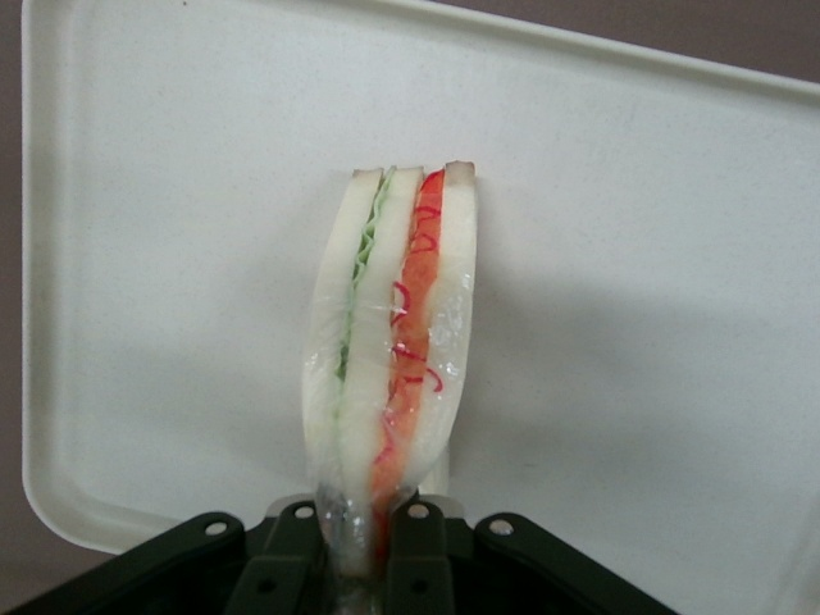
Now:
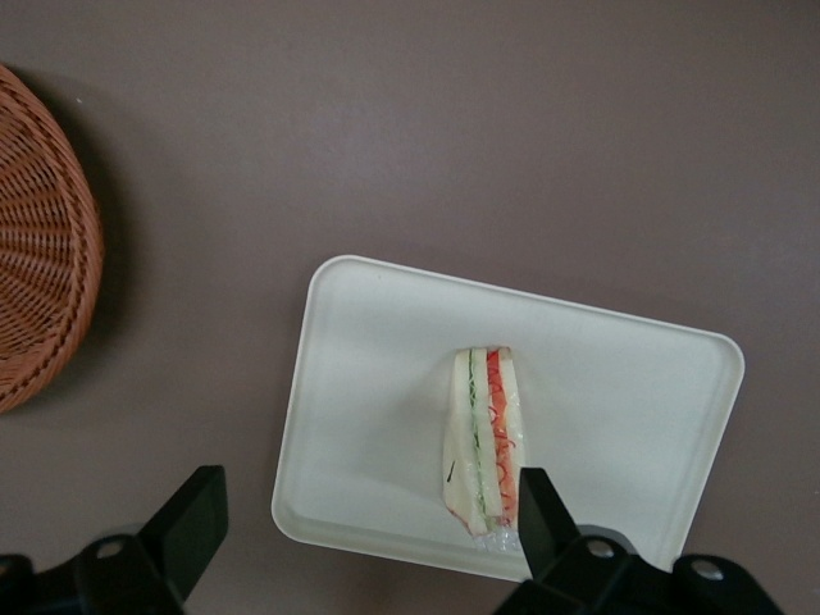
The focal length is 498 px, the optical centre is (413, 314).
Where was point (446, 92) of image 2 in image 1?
out of view
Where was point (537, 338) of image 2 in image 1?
[533, 144]
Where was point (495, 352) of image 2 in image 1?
[437, 174]
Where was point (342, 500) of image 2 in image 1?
[161, 473]
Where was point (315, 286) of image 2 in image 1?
[41, 21]
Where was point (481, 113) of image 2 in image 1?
out of view
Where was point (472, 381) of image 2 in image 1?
[370, 228]
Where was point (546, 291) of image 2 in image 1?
[555, 29]
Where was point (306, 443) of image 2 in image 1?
[84, 365]
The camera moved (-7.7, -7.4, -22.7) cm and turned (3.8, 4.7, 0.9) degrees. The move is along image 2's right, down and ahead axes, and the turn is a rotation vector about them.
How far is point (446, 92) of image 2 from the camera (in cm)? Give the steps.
Match in image 1: out of view, so can't triangulate
Depth ≈ 39.1 cm
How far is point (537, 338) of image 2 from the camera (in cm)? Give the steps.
Match in image 1: (533, 144)
Lens distortion: small
With the camera's turn undone = (533, 144) rotated by (-3.8, -4.7, -0.9) degrees = (486, 181)
Shift in y = 181 - 338 = -157 px
Pixels from centre = 181 - 314 = -133 px
Depth = (focal length · move down - pixels from centre · move ahead) / shift = (498 · (-7.4) - (-133) · (-22.7)) / (-157) = (-3685.2 - 3019.1) / (-157) = -6704.3 / (-157) = 42.7 cm
